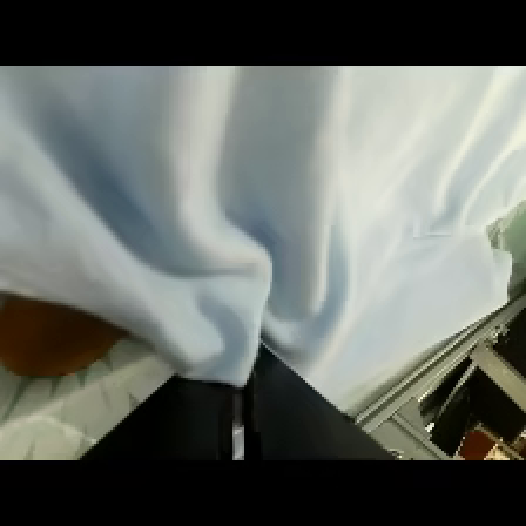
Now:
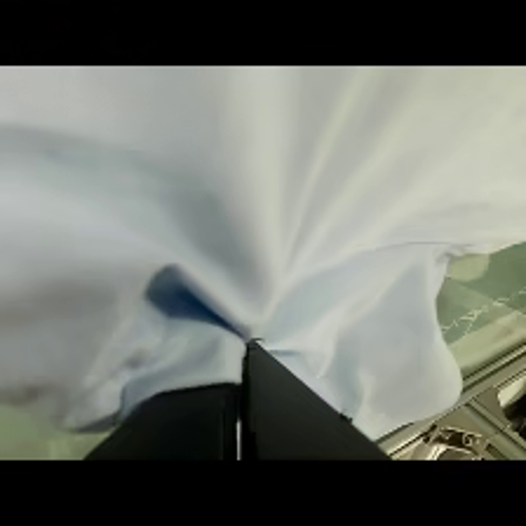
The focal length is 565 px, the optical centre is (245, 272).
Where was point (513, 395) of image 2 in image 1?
[430, 393]
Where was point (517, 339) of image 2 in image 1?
[436, 348]
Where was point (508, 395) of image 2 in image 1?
[426, 394]
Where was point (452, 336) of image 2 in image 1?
hidden
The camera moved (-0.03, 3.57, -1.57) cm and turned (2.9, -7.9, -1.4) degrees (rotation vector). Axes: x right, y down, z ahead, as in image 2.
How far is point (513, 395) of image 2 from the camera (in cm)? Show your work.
In image 1: (430, 393)
Lens distortion: small
Corrected for the turn = (430, 393) rotated by (-2.9, 7.9, 1.4) degrees = (520, 437)
Disparity in y = 437 − 395 = 42 px
Pixels from centre = 437 − 272 = 165 px
Depth = (focal length × move down − pixels from centre × move ahead) / disparity = (565 × 3.57 − 165 × (-1.57)) / 42 = (2017.05 − (-259.05)) / 42 = 2276.1 / 42 = 54.2 cm
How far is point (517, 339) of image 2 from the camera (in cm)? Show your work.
In image 1: (436, 348)
Lens distortion: small
Corrected for the turn = (436, 348) rotated by (-2.9, 7.9, 1.4) degrees = (527, 389)
Disparity in y = 389 − 339 = 50 px
Pixels from centre = 389 − 272 = 117 px
Depth = (focal length × move down − pixels from centre × move ahead) / disparity = (565 × 3.57 − 117 × (-1.57)) / 50 = (2017.05 − (-183.69)) / 50 = 2200.74 / 50 = 44.0 cm
